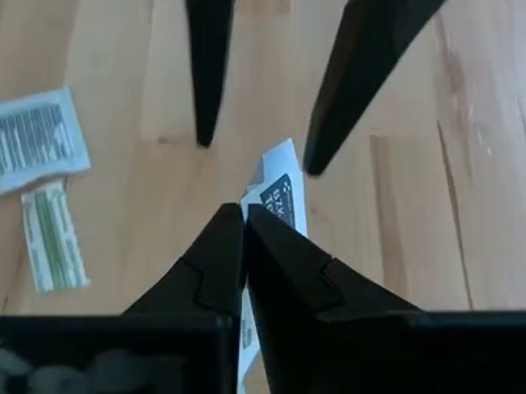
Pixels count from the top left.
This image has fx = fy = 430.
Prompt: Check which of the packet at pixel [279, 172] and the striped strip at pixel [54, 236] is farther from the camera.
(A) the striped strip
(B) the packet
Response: A

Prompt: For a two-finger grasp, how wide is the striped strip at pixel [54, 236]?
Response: 0.023 m

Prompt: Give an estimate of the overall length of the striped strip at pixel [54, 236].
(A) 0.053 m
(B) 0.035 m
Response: A

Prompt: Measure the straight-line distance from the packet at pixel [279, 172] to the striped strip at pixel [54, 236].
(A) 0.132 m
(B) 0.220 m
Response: A

